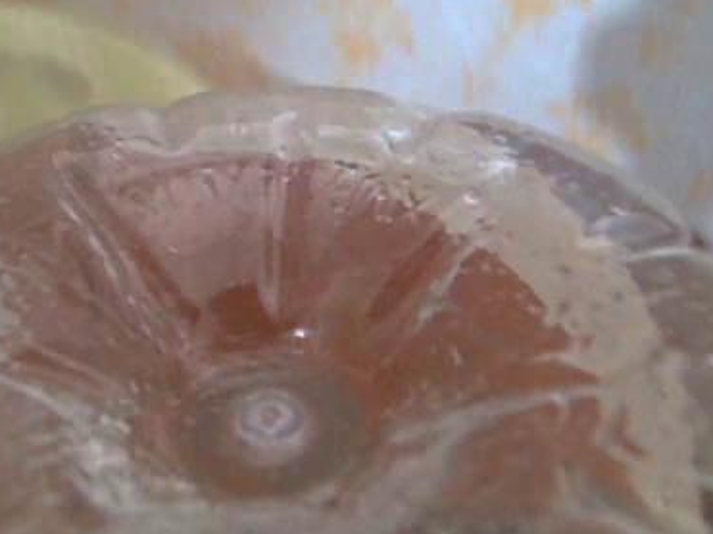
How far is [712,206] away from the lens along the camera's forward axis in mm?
459

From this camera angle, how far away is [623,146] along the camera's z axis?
1.460ft

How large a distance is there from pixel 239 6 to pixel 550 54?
178 millimetres

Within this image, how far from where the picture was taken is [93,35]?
392 millimetres

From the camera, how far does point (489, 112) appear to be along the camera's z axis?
44.4 centimetres

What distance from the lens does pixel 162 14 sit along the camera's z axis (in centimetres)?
43.4

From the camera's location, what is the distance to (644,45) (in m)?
0.408

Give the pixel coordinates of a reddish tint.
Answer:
[271, 412]

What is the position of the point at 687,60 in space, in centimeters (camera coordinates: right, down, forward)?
(17.4, -11.0, 41.0)

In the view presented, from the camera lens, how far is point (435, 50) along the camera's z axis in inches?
16.75

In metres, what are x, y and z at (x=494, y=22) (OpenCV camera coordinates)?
(0.075, -0.134, 0.411)

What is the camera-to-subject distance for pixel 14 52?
391 mm
